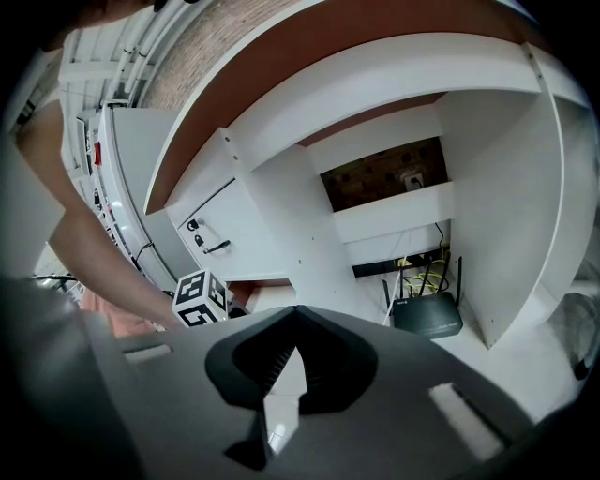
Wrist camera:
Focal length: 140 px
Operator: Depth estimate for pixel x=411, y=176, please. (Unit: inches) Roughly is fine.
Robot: ~21 in
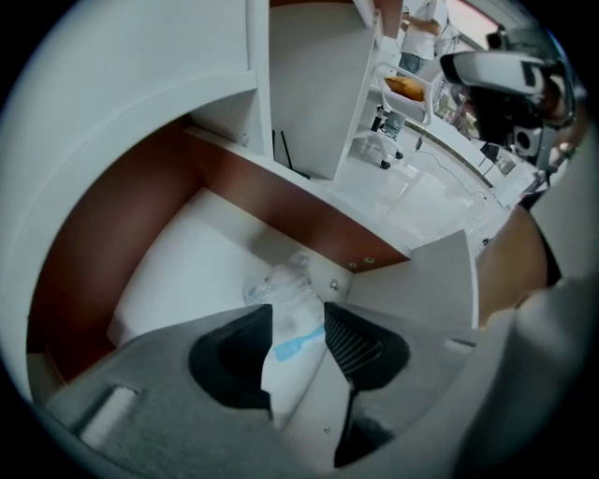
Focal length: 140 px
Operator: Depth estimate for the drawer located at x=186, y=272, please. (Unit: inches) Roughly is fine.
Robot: ~5 in
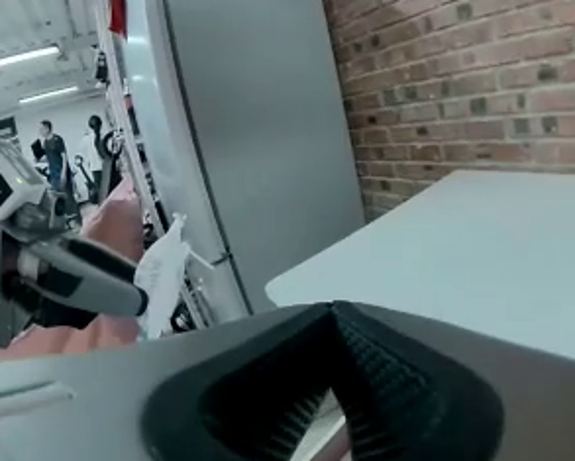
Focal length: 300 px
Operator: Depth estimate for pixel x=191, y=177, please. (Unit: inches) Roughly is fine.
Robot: ~27 in
